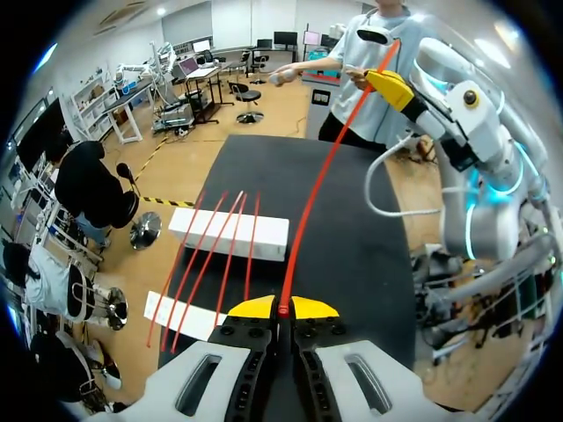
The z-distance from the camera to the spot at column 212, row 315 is 29 centimeters.
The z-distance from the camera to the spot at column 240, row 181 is 60 centimeters.
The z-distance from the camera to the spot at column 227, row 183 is 60 centimeters.
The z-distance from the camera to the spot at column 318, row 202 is 57 centimeters.
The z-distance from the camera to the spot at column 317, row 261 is 47 centimeters.
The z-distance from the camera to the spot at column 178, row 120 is 197 centimeters.
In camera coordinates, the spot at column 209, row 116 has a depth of 227 centimeters.
